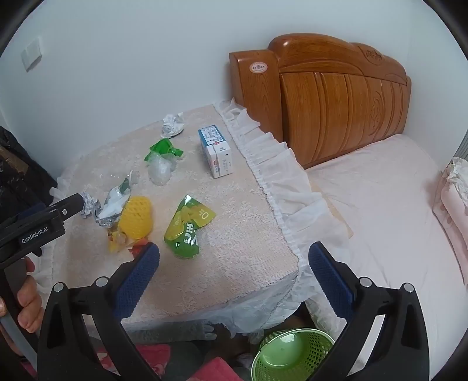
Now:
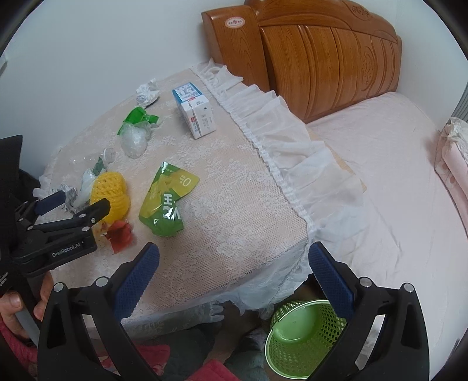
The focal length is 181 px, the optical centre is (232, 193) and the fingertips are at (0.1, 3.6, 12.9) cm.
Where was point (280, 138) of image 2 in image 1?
[286, 187]
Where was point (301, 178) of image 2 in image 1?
[299, 223]
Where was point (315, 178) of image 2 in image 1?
[310, 223]
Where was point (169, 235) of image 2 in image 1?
[187, 257]
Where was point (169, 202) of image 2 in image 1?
[190, 230]
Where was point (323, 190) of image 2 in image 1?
[315, 234]
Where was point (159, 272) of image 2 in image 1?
[174, 285]
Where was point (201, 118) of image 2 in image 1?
[222, 162]
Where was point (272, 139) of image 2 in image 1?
[279, 187]
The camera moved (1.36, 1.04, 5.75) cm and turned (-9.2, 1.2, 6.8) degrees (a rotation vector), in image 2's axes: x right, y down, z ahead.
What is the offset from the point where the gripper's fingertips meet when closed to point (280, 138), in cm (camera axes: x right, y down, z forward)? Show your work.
Same point in image 1: (286, 187)
Lens distortion: too large to triangulate
Estimated depth ≈ 26.0 cm
Right of the camera ≈ 7.3 cm
Down from the camera ≈ -8.4 cm
Offset = (right, down, depth) - fingertips = (7.3, -8.4, 26.0) - (0.1, 3.6, 12.9) = (7.2, -12.0, 13.1) cm
Between the fingers? no
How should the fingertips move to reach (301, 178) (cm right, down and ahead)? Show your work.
Same point in image 1: (299, 223)
Lens distortion: small
Without the rotation = (299, 223) rotated by (9.2, -1.2, -6.8) degrees = (295, 186)
Parallax in y = 186 - 178 = 8 px, too small to triangulate
Estimated depth ≈ 22.2 cm
Right of the camera ≈ 8.9 cm
Down from the camera ≈ -2.0 cm
Offset = (right, down, depth) - fingertips = (8.9, -2.0, 22.2) - (0.1, 3.6, 12.9) = (8.8, -5.6, 9.3) cm
Between the fingers? no
